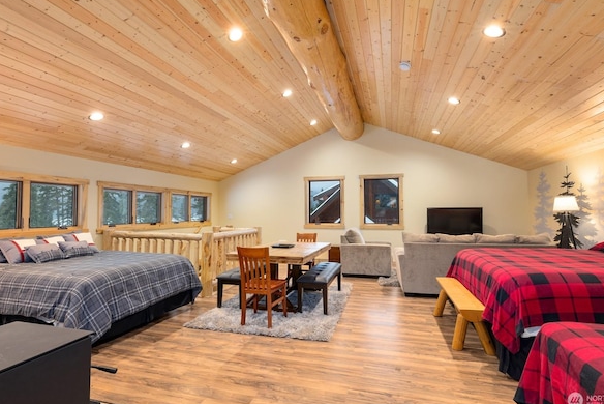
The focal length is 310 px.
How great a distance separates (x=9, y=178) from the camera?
4.06 m

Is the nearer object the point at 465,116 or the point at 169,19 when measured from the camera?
the point at 169,19

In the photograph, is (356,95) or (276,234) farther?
(276,234)

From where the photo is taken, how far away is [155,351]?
2.92 m

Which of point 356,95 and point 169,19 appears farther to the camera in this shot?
point 356,95

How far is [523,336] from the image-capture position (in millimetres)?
2220

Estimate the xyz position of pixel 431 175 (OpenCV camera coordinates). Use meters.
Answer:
(3.07, -0.63, 7.26)

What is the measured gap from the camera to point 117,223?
5677 mm

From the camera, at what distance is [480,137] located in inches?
215

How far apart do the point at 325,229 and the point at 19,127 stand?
5.94 metres

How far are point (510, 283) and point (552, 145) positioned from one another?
3575mm

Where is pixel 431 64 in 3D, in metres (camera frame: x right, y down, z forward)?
(1.45, -1.53, 3.42)

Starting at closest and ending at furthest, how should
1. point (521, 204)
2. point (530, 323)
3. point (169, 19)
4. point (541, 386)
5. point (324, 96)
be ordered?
point (541, 386) < point (530, 323) < point (169, 19) < point (324, 96) < point (521, 204)

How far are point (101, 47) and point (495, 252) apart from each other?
4449 mm

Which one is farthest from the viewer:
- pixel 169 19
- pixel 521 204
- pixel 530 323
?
pixel 521 204

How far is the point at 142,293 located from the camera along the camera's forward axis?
3.33 m

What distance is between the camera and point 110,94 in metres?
3.61

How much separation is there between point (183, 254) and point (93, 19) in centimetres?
316

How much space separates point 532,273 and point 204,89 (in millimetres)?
4059

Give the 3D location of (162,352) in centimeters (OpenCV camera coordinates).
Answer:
(-125, 136, 290)

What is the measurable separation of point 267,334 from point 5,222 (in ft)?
12.0

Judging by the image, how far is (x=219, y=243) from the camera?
5.13 meters

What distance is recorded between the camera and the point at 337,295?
15.0 ft
